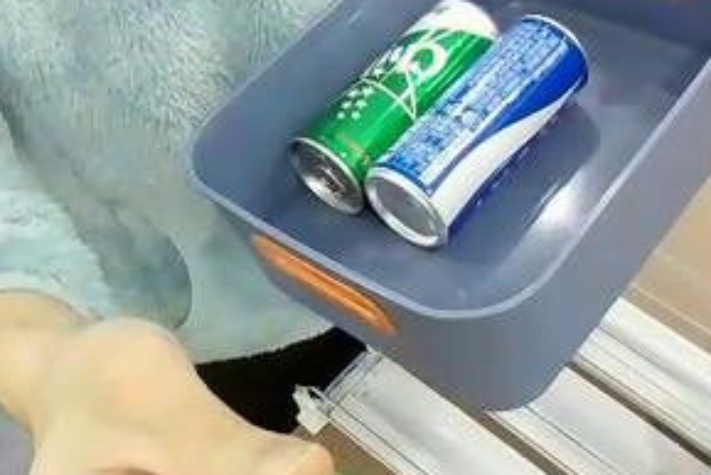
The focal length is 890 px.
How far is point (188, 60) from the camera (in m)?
0.474
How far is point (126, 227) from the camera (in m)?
0.544
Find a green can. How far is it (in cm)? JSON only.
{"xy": [446, 43], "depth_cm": 44.3}
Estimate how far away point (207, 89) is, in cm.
48.6
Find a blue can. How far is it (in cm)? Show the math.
Location: (463, 143)
Edge pixels: (446, 95), (513, 161)
Size in the image = sqrt((513 - 446)**2 + (161 - 95)**2) = 94 px
True size ~ 4.7 cm
Distance = focal length * true size / size in the image = 890 * 4.7 / 94 = 44.5 cm
